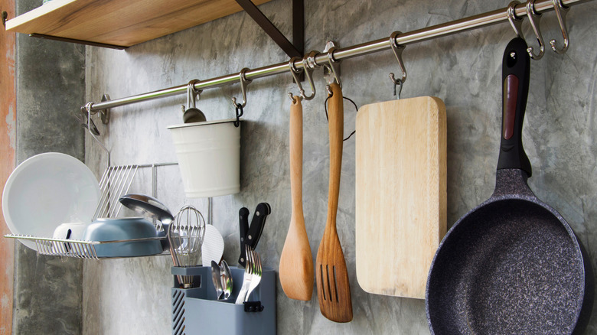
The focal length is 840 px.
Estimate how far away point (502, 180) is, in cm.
101.5
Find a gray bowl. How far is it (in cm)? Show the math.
Pixel: (122, 234)
Opposite edges: (83, 233), (159, 241)
Size in pixels = sqrt((159 - 83)**2 + (241 - 233)**2) = 76 px
Real size ~ 12.1 cm
Depth = focal length * real size / size in pixels = 840 * 12.1 / 76 = 133.7 cm
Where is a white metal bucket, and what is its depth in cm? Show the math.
Pixel: (208, 157)
Opposite edges: (200, 122), (217, 196)
Size in pixels = sqrt((217 - 200)**2 + (196 - 122)**2) = 76 px
Real size ~ 11.9 cm
Depth = focal length * real size / size in pixels = 840 * 11.9 / 76 = 131.5 cm
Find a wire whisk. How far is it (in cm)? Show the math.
Pixel: (187, 241)
Opposite edges: (184, 287), (189, 205)
Size in pixels = sqrt((189 - 184)**2 + (287 - 205)**2) = 82 px
Real size ~ 13.7 cm
Depth = focal length * real size / size in pixels = 840 * 13.7 / 82 = 140.3 cm
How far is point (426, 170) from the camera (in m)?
1.089
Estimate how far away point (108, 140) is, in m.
1.694
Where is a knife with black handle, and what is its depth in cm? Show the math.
Pixel: (252, 229)
Opposite edges: (239, 264), (262, 203)
Size in pixels = sqrt((262 - 239)**2 + (264 - 203)**2) = 65 px
Real size ~ 10.1 cm
Depth = focal length * real size / size in pixels = 840 * 10.1 / 65 = 130.5 cm
